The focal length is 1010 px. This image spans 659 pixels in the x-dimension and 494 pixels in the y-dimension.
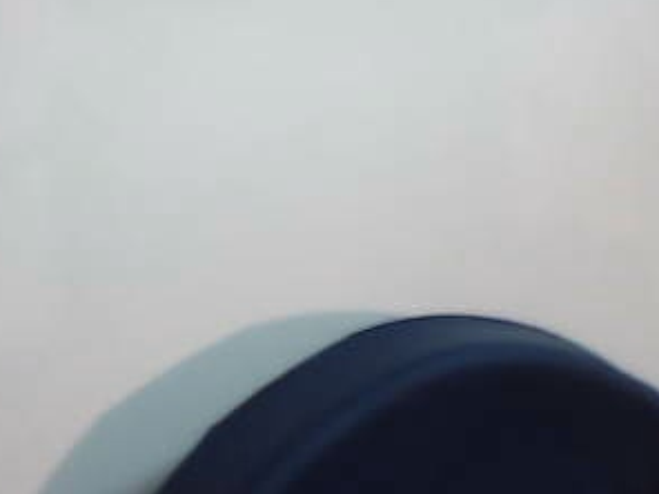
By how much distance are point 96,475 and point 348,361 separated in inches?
1.53

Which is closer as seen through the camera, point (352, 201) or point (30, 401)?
point (30, 401)

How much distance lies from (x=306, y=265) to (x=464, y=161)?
37 millimetres

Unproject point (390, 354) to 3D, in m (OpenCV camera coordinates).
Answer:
(0.009, 0.016, 0.150)

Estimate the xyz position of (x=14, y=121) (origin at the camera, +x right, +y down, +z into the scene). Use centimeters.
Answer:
(-4.3, -1.7, 13.9)

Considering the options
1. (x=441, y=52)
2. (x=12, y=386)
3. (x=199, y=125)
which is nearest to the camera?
(x=12, y=386)

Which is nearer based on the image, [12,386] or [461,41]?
[12,386]

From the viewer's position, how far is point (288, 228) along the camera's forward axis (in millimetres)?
155

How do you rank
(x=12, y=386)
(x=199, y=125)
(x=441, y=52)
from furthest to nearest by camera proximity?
(x=441, y=52), (x=199, y=125), (x=12, y=386)

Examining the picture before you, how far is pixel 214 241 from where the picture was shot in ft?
0.49

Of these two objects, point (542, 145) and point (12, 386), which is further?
point (542, 145)

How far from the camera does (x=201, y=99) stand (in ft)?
0.50

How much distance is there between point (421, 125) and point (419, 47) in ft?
0.05

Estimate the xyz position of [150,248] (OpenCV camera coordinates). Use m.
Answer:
(-0.026, 0.000, 0.144)

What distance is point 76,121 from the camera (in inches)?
5.65

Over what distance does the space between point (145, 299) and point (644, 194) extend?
0.332 ft

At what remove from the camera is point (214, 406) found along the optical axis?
144mm

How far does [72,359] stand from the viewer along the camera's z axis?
136 mm

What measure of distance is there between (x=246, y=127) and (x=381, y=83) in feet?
0.09

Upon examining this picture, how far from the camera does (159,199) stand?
0.15 meters

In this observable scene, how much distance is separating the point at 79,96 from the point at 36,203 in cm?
1.7

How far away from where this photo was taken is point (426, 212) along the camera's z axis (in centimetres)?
16.8

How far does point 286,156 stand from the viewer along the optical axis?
15.8 cm
